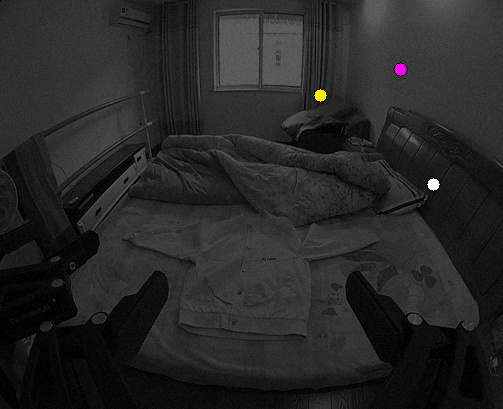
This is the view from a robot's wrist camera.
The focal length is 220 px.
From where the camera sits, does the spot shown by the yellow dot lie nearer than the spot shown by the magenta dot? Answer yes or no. No.
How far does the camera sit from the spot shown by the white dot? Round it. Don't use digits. One hundred four centimetres.
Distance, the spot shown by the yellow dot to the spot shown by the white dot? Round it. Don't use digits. Two hundred forty-three centimetres.
